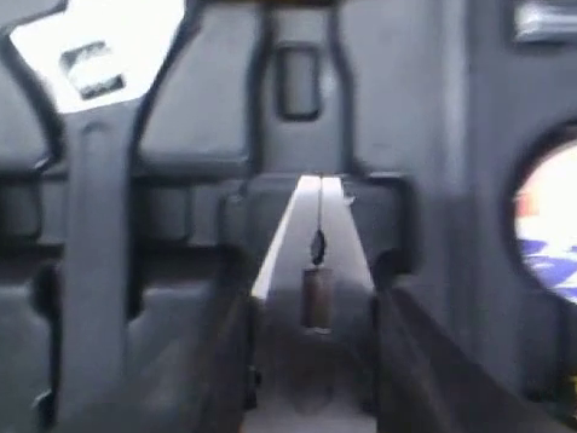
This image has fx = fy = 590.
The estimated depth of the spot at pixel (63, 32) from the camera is 17.4 centimeters.
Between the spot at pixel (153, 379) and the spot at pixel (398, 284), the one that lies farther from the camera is the spot at pixel (398, 284).
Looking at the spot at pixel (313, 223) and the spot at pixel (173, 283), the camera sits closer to the spot at pixel (313, 223).
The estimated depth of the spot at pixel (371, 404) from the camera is 11.3 centimeters.
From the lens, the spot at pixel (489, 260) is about 18.1 centimeters away.
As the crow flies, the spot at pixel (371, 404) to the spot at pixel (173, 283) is 8.8 centimeters.
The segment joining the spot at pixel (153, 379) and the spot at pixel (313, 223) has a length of 4.5 centimeters.
